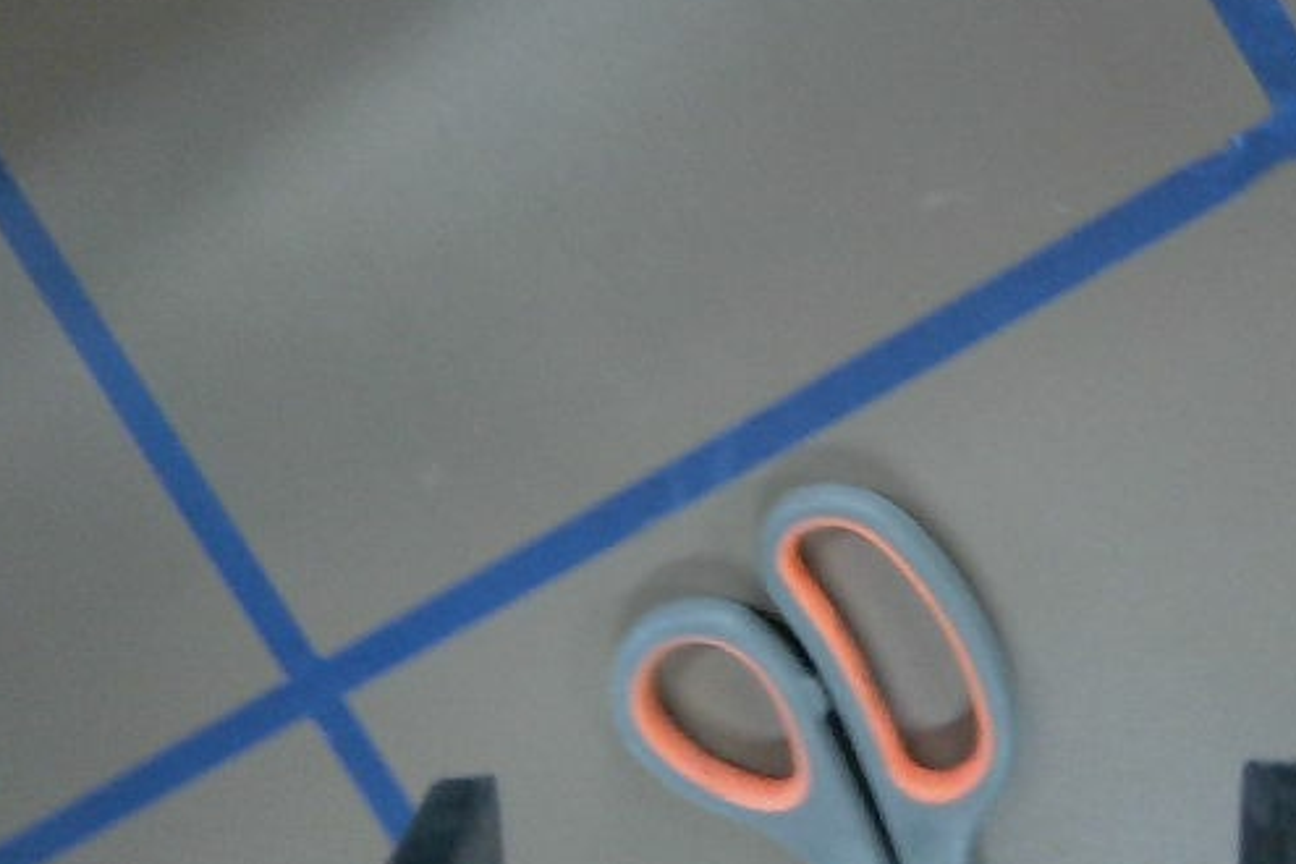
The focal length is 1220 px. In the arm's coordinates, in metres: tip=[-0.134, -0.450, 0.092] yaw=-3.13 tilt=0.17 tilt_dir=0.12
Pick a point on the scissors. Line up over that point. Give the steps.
Scissors: pixel (886, 823)
Where the gripper would land: (909, 595)
Gap right in the image ≈ -0.006 m
Gap up in the image ≈ -0.048 m
Image right, in the arm's axes = (cos(yaw), sin(yaw)) = (cos(-3.13), sin(-3.13)) = (-1.000, -0.012)
Image up, in the arm's axes = (-sin(yaw), cos(yaw)) = (0.012, -1.000)
Move = gap right * image right + gap up * image up = -0.006 * (-1.000, -0.012) + (-0.048) * (0.012, -1.000) = (0.005, 0.048) m
New position = tip + move = (-0.134, -0.450) + (0.005, 0.048) = (-0.129, -0.402) m
Length of the move = sqrt(0.005^2 + 0.048^2) = 0.048 m
Lined up before moving (within 0.02 m)? 0.048 >= 0.02, so no
